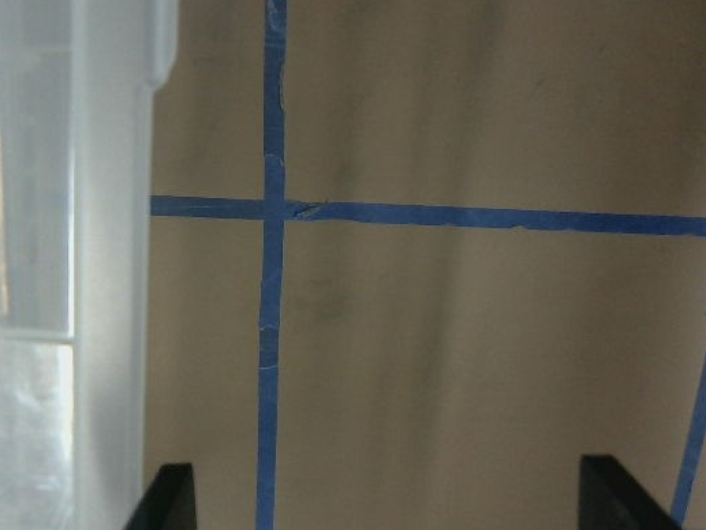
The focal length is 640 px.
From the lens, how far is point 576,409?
35.0 centimetres

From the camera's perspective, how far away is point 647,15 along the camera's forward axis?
0.29 meters

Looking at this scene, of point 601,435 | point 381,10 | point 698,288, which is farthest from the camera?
point 601,435

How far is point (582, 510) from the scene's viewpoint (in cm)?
14.7

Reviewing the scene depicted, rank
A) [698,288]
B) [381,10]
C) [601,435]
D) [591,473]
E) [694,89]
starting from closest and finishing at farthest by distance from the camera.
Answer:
[591,473]
[381,10]
[694,89]
[698,288]
[601,435]

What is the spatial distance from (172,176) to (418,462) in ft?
0.66

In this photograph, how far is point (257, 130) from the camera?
0.29 metres

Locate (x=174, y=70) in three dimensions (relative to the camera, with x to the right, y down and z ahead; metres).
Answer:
(-0.081, -0.088, 0.283)

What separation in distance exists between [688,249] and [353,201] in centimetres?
17.3

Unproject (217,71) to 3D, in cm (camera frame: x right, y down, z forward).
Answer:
(-6.2, -8.8, 28.5)

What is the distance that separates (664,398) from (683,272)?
7.2 cm

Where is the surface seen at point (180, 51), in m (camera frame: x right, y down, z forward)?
(-0.078, -0.096, 0.281)

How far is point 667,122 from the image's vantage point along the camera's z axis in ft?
1.01

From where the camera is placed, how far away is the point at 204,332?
322 millimetres

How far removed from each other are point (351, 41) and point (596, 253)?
16.1cm

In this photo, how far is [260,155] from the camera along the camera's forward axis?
298 millimetres

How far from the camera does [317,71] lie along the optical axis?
28.8 centimetres

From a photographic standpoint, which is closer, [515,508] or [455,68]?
[455,68]

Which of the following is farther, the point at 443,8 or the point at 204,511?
the point at 204,511

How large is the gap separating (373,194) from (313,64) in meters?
0.07

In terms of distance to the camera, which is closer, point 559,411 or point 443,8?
point 443,8

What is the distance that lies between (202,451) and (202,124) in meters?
0.17

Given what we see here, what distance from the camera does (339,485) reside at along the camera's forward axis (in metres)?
0.35
